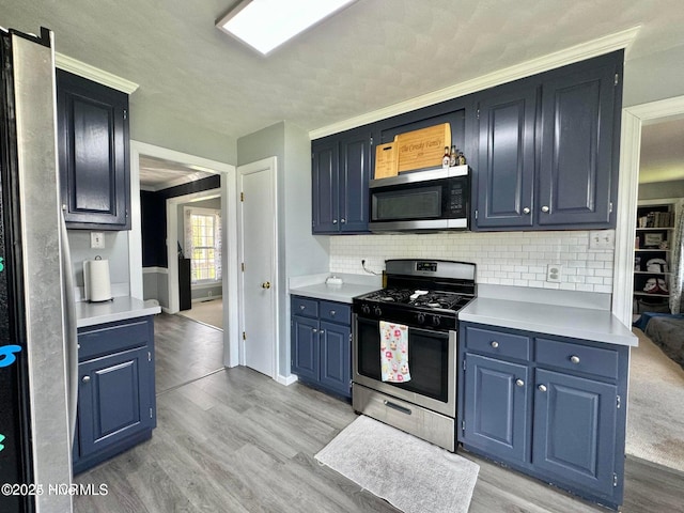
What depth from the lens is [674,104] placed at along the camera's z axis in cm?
167

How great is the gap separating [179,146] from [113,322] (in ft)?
5.35

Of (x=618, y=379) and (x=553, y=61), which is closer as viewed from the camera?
(x=618, y=379)

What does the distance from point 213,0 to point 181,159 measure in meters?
1.58

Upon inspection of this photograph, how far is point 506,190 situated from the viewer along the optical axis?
1.91 metres

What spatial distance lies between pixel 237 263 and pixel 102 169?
1442 millimetres

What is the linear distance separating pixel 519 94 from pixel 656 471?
2.42 m

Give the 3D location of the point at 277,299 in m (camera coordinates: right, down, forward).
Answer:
(-0.62, 0.42, 2.78)

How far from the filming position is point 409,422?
204 centimetres

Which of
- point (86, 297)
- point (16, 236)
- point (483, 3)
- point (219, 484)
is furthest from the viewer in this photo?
point (86, 297)

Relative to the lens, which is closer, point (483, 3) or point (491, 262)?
point (483, 3)

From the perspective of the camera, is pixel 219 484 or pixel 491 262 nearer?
pixel 219 484

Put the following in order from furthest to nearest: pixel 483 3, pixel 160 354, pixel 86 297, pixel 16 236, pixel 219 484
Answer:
pixel 160 354
pixel 86 297
pixel 219 484
pixel 483 3
pixel 16 236

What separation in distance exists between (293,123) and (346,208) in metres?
0.95

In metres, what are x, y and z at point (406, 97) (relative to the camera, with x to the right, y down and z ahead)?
(0.50, -1.23, 2.24)

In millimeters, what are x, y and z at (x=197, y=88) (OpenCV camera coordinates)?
(-1051, -1222, 2098)

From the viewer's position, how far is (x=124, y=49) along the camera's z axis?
1679 mm

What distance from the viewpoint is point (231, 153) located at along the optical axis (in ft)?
10.0

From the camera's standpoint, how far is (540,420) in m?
1.59

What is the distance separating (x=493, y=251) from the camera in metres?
2.24

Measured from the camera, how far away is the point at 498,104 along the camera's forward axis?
193cm

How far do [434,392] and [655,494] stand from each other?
1195 mm

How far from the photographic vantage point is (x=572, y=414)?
151 centimetres
